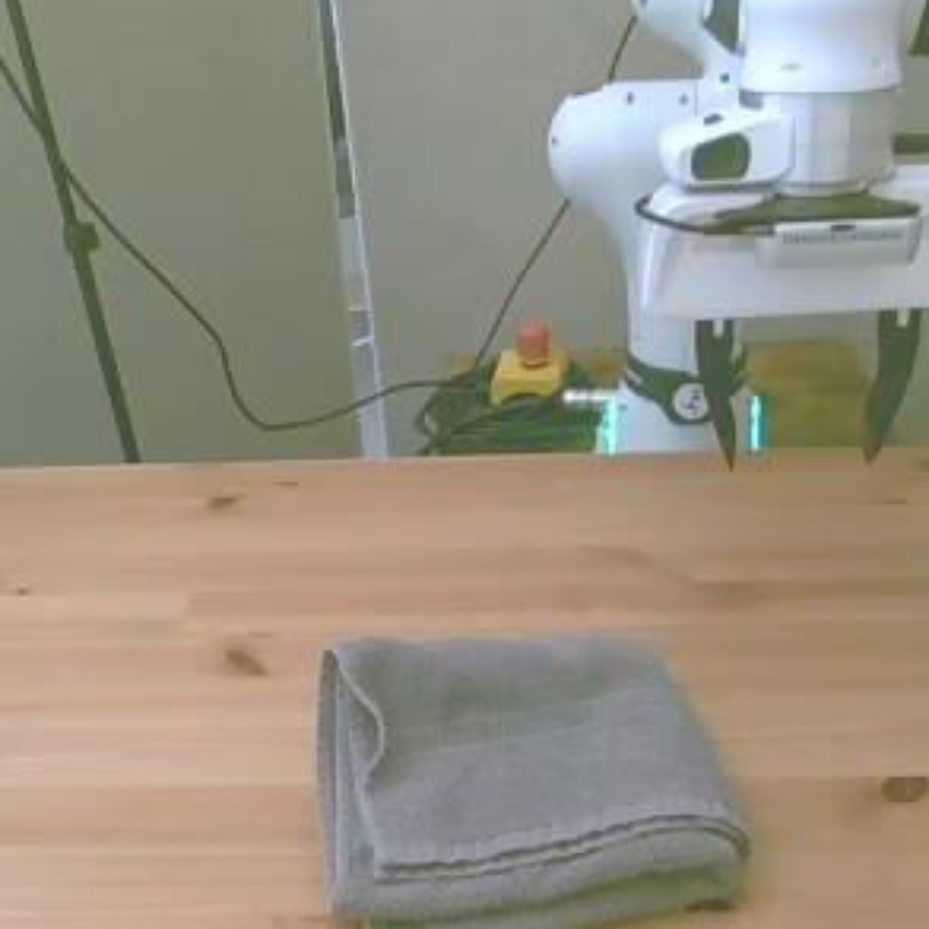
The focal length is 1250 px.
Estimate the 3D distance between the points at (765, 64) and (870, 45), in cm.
5.3
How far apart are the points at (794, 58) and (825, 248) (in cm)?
10.8
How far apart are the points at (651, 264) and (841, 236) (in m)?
0.108
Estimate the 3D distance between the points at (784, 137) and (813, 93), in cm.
2.5
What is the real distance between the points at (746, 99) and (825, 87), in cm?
4.7
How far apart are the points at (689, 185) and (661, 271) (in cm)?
5.2
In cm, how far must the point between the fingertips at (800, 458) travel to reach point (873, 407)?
5.4
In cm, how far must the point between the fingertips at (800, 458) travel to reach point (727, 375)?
7.8
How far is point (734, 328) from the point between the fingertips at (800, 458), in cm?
10.1
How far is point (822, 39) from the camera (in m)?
0.631
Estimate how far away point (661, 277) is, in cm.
70.8
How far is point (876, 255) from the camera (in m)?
0.702
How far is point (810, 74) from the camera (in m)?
0.638
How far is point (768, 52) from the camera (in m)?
0.649
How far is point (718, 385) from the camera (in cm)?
74.6
